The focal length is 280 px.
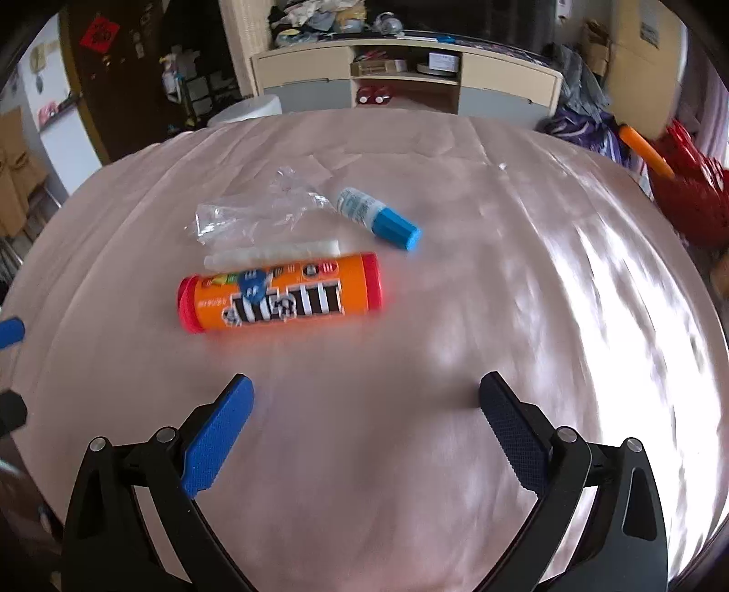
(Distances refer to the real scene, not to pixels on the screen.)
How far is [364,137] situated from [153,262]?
229mm

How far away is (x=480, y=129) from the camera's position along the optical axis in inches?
10.76

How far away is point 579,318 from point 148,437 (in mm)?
242

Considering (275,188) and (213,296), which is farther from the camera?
(275,188)

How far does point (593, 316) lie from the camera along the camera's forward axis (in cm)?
12.5

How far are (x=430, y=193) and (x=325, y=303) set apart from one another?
0.410 ft

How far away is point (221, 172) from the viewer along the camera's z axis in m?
0.235

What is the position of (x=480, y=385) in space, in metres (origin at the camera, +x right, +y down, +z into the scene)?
(0.050, 0.037, 0.109)

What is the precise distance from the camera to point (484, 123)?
28.7cm

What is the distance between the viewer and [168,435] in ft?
0.205

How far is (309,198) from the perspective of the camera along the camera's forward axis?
19.3cm

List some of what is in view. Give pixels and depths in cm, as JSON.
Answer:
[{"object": "orange candy tube", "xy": [283, 294], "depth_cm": 11.7}, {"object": "pink tablecloth", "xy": [456, 456], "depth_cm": 9.5}, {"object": "white stick", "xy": [274, 253], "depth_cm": 16.1}]

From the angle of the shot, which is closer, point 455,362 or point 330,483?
point 330,483

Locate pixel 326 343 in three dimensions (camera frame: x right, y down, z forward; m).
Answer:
(-0.017, 0.020, 0.128)

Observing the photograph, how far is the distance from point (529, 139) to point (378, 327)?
1.056ft

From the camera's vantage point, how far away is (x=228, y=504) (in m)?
0.084

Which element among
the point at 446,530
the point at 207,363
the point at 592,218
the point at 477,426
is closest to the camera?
the point at 446,530

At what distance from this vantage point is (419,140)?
9.74 inches
